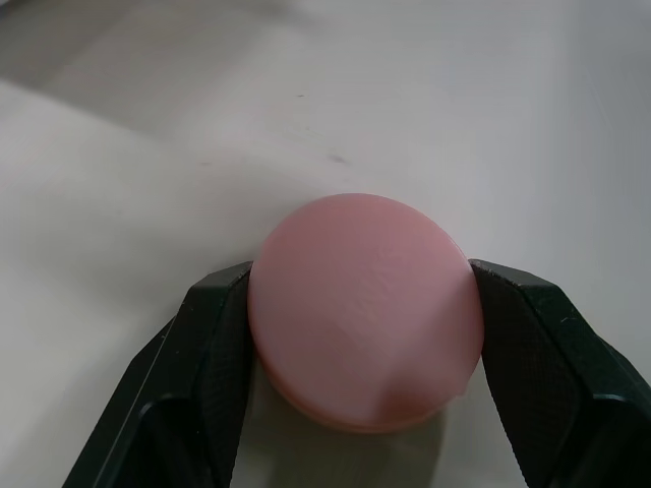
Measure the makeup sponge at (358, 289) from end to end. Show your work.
True size ≈ 5.2 cm
Edges: (331, 197), (399, 428)
Size in pixels = sqrt((399 - 331)^2 + (428 - 197)^2) = 241 px
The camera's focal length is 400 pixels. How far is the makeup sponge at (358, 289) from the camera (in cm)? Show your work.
Depth = focal length * true size / size in pixels = 400 * 5.2 / 241 = 8.6 cm
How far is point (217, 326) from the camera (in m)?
0.067
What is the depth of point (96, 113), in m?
0.122
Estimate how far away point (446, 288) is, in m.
0.088
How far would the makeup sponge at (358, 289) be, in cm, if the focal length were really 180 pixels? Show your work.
Depth = focal length * true size / size in pixels = 180 * 5.2 / 241 = 3.9 cm
